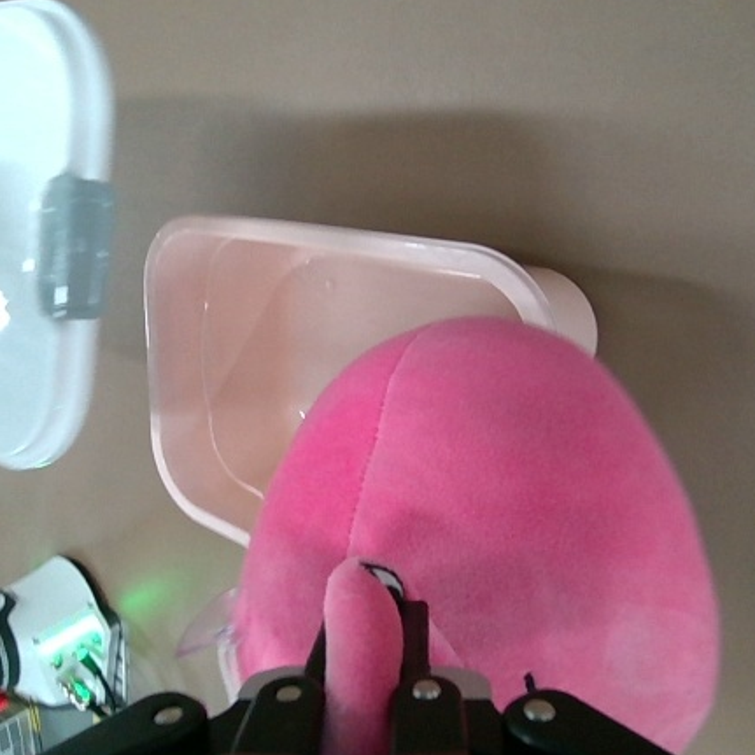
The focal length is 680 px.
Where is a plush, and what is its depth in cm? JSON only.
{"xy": [477, 461], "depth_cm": 18.4}
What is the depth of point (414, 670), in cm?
12.7
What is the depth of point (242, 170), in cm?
62.0
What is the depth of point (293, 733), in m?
0.104
